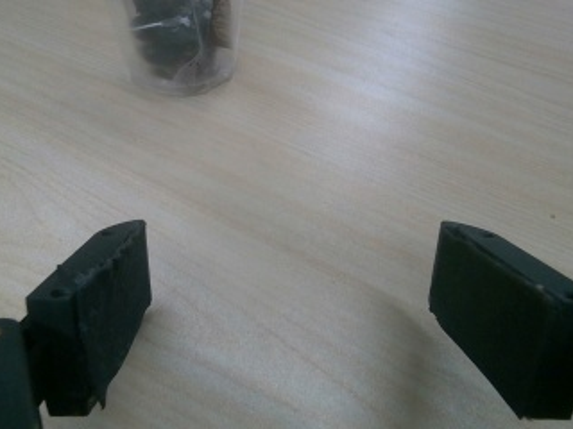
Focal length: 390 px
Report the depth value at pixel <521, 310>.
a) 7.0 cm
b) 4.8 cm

a

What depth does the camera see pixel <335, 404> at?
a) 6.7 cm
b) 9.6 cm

b

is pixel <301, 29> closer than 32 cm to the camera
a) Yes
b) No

a

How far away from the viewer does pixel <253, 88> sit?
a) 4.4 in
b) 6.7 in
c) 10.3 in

b

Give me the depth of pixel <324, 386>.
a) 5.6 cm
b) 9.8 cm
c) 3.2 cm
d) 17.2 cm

b

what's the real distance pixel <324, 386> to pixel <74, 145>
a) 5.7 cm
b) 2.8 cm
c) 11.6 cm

c

